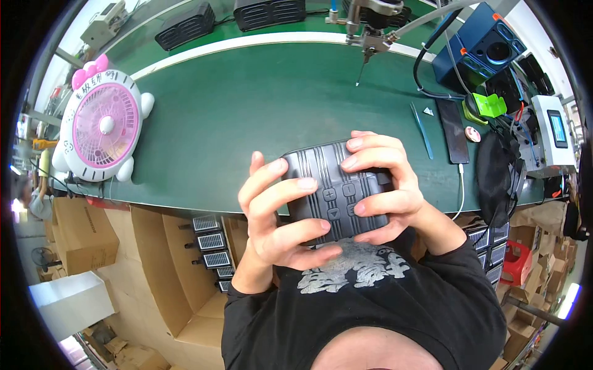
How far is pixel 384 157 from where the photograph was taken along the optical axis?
0.140 metres

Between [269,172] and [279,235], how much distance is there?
0.150 ft

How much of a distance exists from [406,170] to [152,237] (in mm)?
828

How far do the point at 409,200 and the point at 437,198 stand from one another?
0.280 meters

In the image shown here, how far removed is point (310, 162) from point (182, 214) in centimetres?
88.8

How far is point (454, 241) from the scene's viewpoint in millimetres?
240

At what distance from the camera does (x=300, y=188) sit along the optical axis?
0.127 m

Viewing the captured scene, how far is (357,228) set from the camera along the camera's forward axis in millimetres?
157

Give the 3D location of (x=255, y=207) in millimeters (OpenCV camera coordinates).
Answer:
(-35, 16, 136)

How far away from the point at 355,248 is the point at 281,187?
31.2 cm

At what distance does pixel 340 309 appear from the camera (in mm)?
204

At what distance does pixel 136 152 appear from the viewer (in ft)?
1.152

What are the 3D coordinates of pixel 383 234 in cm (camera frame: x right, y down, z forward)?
(7.6, 4.7, 16.6)

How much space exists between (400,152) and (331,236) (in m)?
0.093

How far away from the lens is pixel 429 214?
0.236 m

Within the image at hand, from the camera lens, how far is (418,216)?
0.228m

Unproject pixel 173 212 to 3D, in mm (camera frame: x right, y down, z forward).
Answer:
(-609, 129, 739)

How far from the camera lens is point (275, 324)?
8.13 inches
